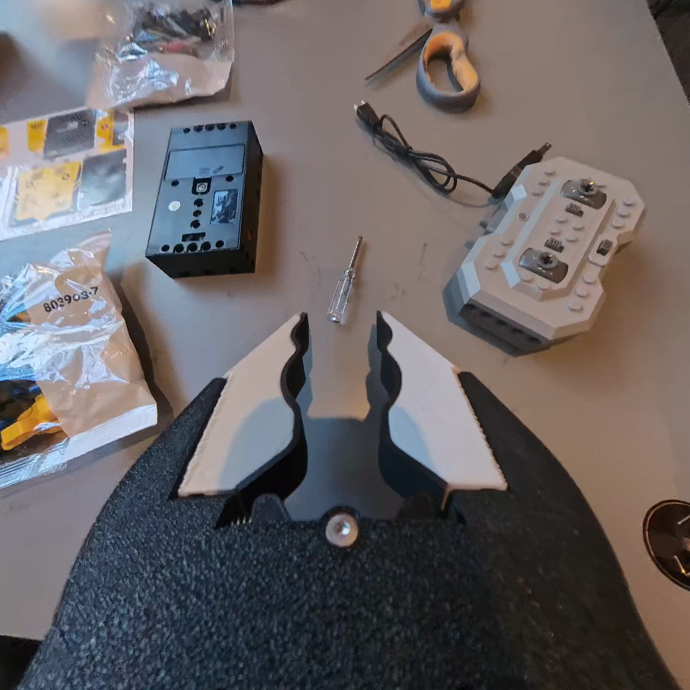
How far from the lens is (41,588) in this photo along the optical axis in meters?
0.138

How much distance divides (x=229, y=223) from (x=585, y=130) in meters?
0.254

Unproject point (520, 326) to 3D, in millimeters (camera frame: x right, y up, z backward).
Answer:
(83, 9, -137)

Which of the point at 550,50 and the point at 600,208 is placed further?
the point at 550,50

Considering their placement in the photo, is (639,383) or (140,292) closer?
(639,383)

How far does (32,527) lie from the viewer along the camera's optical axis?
147 millimetres

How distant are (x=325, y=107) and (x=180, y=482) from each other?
27.6 centimetres

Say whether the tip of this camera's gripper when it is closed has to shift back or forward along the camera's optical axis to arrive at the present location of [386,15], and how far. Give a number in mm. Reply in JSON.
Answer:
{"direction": "forward", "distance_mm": 110}

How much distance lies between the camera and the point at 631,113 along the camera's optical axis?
8.14 inches

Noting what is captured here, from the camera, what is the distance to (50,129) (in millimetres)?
243

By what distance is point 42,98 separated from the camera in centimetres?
25.6

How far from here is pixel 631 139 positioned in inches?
7.85

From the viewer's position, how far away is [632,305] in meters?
0.163

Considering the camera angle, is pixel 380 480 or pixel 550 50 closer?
pixel 380 480

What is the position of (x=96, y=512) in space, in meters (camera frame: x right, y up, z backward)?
(-0.126, -0.085, -0.147)

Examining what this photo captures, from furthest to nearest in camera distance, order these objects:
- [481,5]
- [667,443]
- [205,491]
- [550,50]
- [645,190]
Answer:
[481,5] > [550,50] > [645,190] > [667,443] > [205,491]

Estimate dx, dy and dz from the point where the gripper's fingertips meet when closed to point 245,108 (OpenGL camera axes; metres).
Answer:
(-0.081, 0.178, -0.083)

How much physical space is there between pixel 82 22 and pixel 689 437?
58.5cm

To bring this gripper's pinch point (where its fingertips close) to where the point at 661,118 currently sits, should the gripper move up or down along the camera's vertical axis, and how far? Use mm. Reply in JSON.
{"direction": "up", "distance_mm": 145}

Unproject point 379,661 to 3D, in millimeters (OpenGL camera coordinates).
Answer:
(5, -42, -38)

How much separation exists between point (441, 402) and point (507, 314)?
3.03 inches

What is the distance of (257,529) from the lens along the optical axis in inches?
2.02

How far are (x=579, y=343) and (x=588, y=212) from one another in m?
0.067

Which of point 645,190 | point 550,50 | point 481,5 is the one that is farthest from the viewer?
point 481,5

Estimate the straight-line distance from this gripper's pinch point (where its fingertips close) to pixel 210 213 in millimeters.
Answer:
105

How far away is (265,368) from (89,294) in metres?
0.136

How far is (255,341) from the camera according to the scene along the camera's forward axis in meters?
0.171
